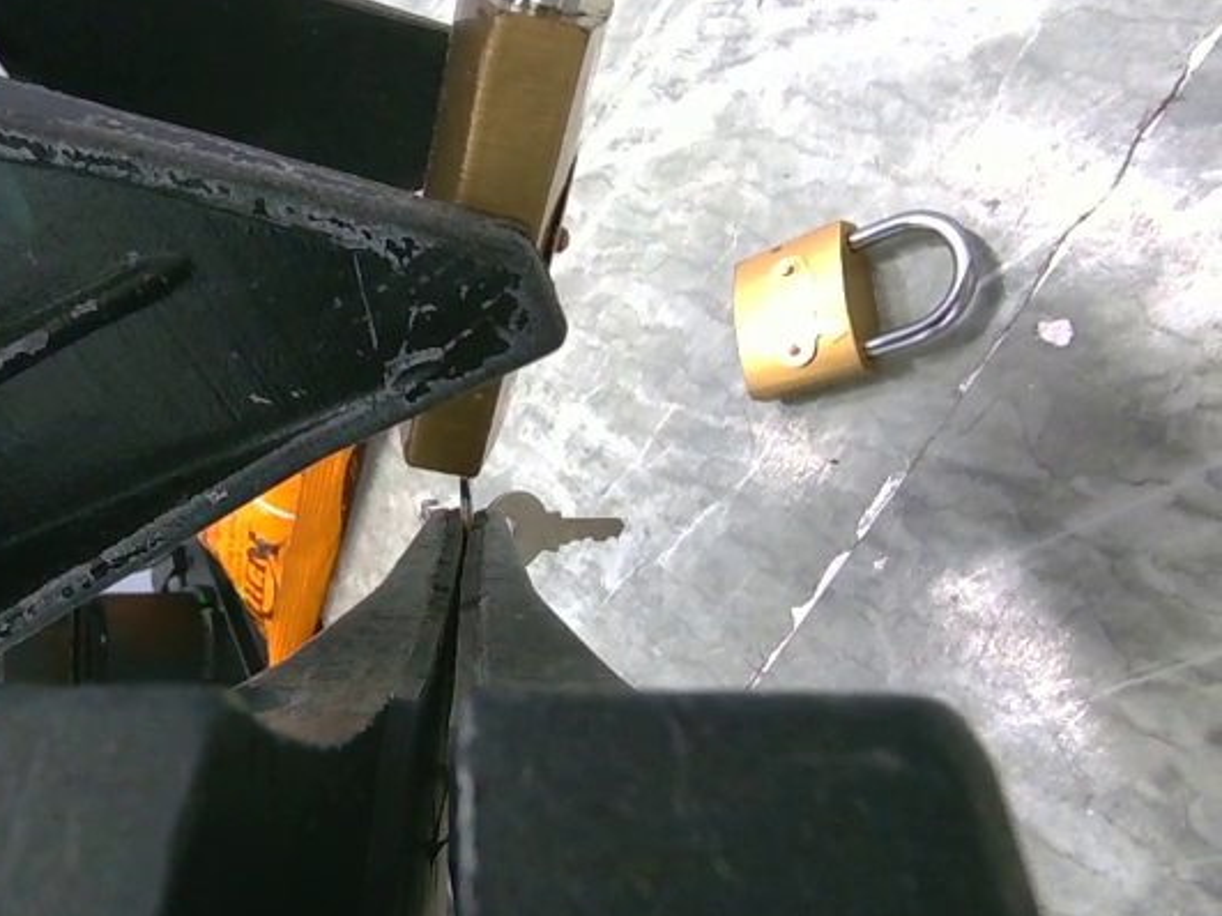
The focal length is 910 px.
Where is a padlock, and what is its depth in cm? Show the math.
Position in the image: (811, 334)
Endpoints: (738, 332), (974, 262)
Size in pixels = √((974 - 738)² + (332 - 262)²) = 246 px
True size ≈ 5.5 cm
Distance = focal length · true size / size in pixels = 910 · 5.5 / 246 = 20.3 cm
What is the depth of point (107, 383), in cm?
8.9
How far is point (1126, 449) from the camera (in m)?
0.168
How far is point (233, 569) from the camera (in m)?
0.415
